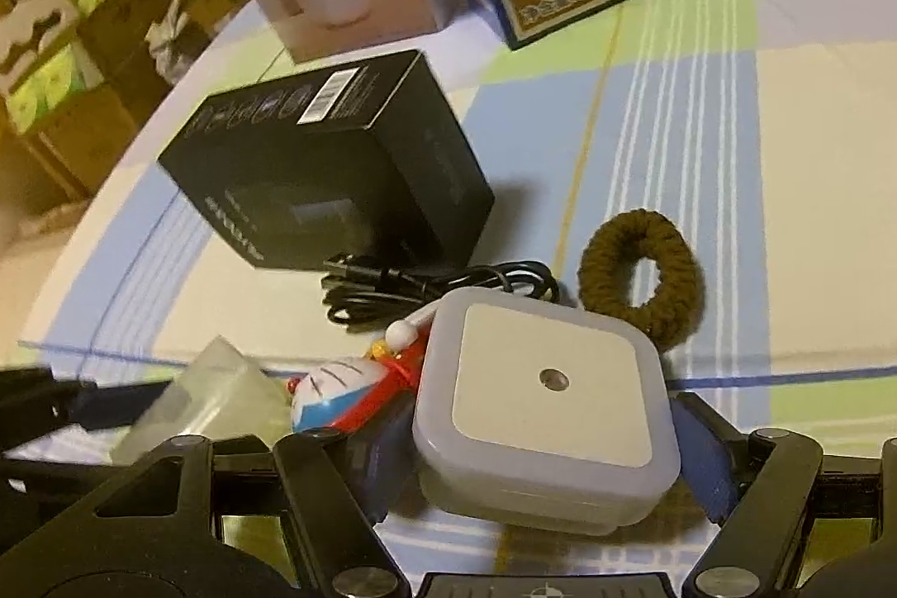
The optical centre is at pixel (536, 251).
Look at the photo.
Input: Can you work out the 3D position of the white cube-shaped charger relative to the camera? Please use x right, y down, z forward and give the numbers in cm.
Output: 0.0, 3.0, 12.2
